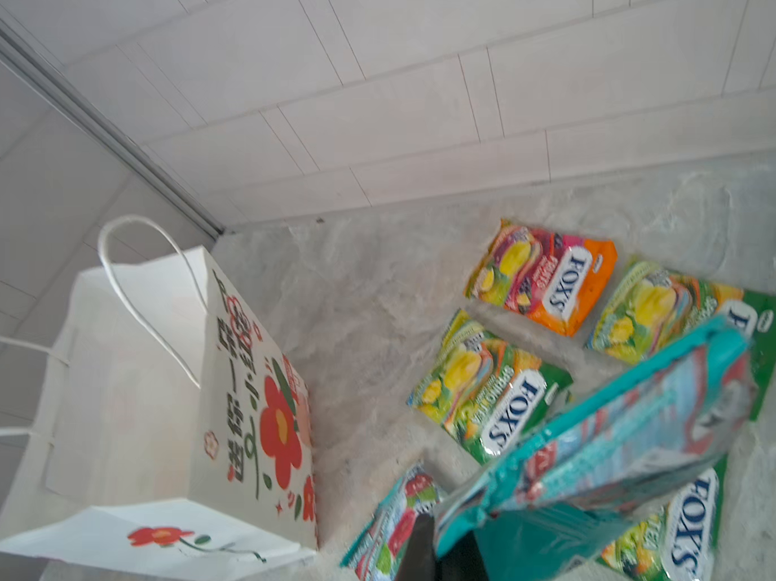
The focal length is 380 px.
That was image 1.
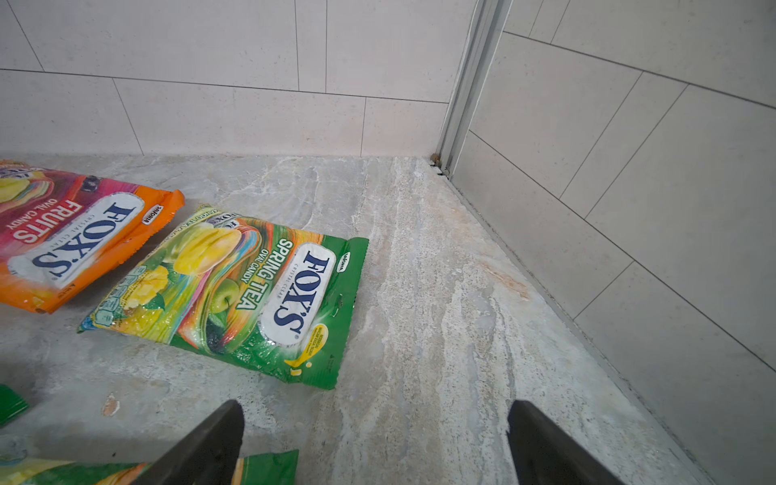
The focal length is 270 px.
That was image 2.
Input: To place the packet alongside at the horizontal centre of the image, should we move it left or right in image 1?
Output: Left
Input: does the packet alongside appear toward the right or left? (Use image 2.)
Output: Left
